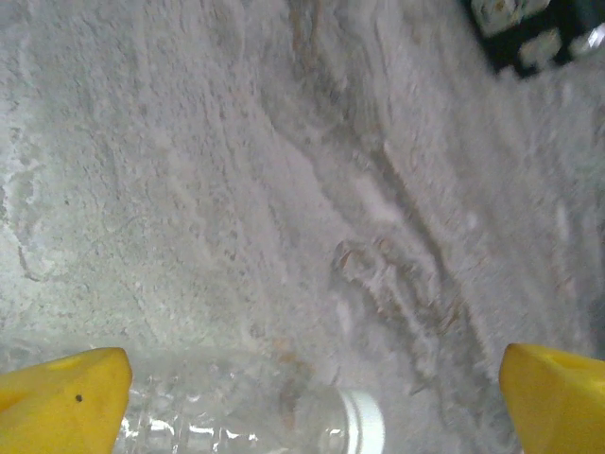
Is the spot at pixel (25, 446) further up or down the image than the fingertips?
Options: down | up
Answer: down
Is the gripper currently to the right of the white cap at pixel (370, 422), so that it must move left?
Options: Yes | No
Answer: No
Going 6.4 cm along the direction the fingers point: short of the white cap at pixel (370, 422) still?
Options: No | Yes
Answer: No
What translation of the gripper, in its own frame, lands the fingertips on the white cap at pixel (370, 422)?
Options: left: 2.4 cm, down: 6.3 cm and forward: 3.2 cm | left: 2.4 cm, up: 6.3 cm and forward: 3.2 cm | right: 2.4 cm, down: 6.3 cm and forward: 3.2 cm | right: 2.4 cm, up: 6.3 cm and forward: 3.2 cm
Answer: right: 2.4 cm, down: 6.3 cm and forward: 3.2 cm
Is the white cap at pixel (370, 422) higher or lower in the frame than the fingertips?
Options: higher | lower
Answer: lower
